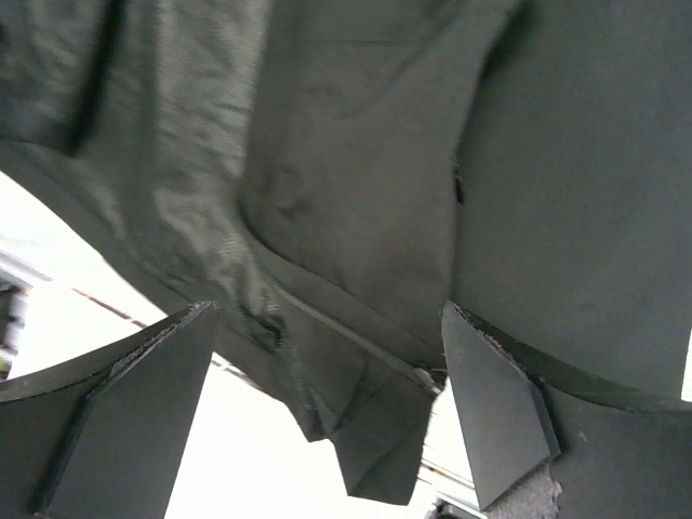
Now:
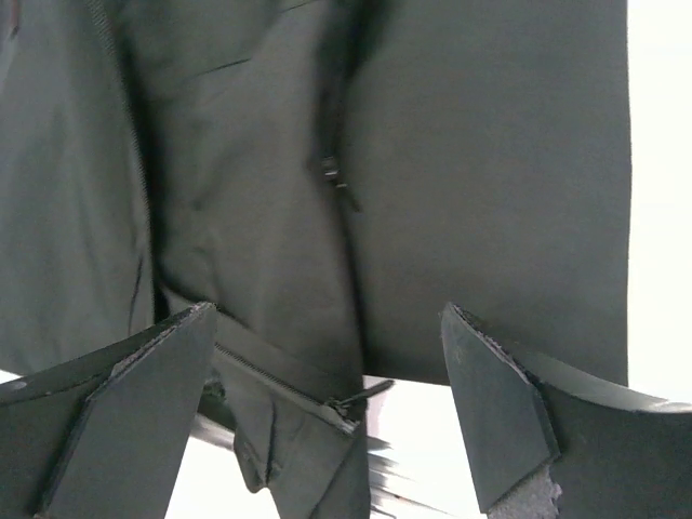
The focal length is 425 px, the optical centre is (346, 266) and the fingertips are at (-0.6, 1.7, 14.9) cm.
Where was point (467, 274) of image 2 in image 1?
[556, 276]
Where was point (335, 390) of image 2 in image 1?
[427, 358]
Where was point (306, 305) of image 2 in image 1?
[409, 278]
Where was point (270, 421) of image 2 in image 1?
[358, 376]
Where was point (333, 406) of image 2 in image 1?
[425, 370]
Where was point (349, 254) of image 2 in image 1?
[457, 240]
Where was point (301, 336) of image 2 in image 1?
[401, 305]
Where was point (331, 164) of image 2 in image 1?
[455, 157]
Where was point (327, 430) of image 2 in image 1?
[413, 390]
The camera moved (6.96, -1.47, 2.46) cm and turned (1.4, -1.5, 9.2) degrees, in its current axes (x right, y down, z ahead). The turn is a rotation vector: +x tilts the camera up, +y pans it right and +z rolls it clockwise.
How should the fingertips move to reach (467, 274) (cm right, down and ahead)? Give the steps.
Same point in image 1: (556, 276)
Lens distortion: small
With the camera's turn undone = (556, 276) rotated by (-1.4, 1.5, -9.2) degrees = (570, 251)
Shift in x = 570 - 467 = 103 px
Pixels from centre = 570 - 346 = 224 px
Depth = (focal length * move right - pixels from centre * move ahead) / shift = (425 * 6.96 - 224 * 2.46) / 103 = (2958 - 551.04) / 103 = 2406.96 / 103 = 23.4 cm
Right of the camera = (x - centre x) * depth / focal length = (467 - 346) * 23.4 / 425 = 6.7 cm
Down from the camera = (y - centre y) * depth / focal length = (274 - 266) * 23.4 / 425 = 0.4 cm
From the fingertips = (right, down, depth) - fingertips = (6.7, 0.4, 23.4) - (-0.6, 1.7, 14.9) = (7.3, -1.3, 8.5) cm
Between the fingers? no
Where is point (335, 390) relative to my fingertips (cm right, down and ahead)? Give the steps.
Same point in image 1: (427, 358)
Lens distortion: small
With the camera's turn undone = (427, 358) rotated by (-1.4, 1.5, -9.2) degrees = (454, 354)
Shift in x = 454 - 335 = 119 px
Pixels from centre = 454 - 346 = 108 px
Depth = (focal length * move right - pixels from centre * move ahead) / shift = (425 * 6.96 - 108 * 2.46) / 119 = (2958 - 265.68) / 119 = 2692.32 / 119 = 22.6 cm
Right of the camera = (x - centre x) * depth / focal length = (335 - 346) * 22.6 / 425 = -0.6 cm
Down from the camera = (y - centre y) * depth / focal length = (390 - 266) * 22.6 / 425 = 6.6 cm
From the fingertips = (right, down, depth) - fingertips = (-0.6, 6.6, 22.6) - (-0.6, 1.7, 14.9) = (0.0, 4.9, 7.7) cm
Between the fingers? no
